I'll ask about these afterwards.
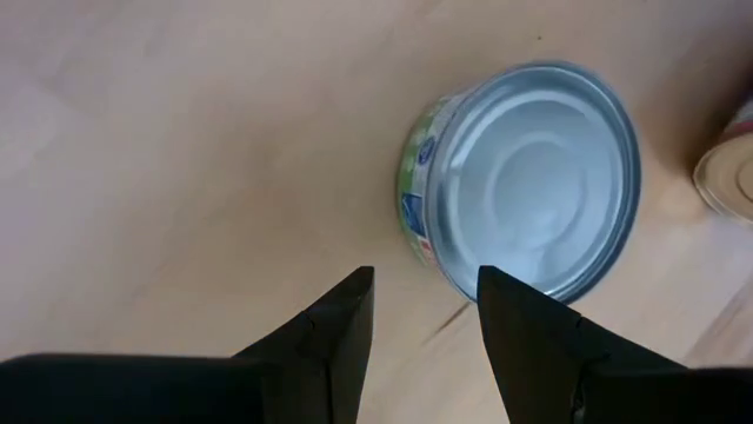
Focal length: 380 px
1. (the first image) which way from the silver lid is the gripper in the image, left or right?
Left.
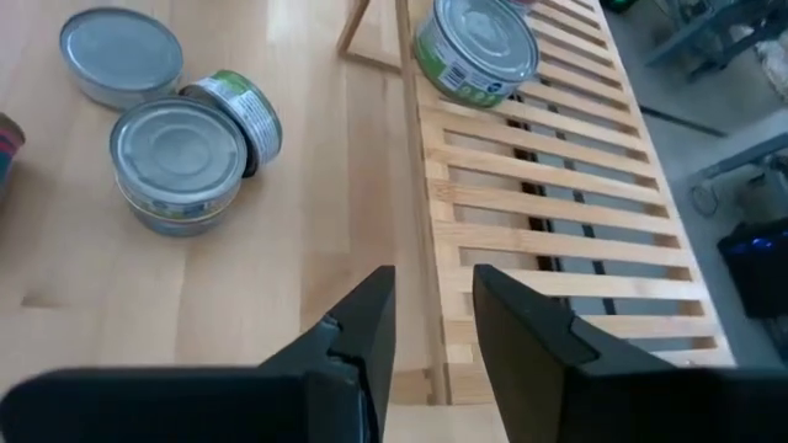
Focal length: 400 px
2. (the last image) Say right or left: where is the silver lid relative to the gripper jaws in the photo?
Left.
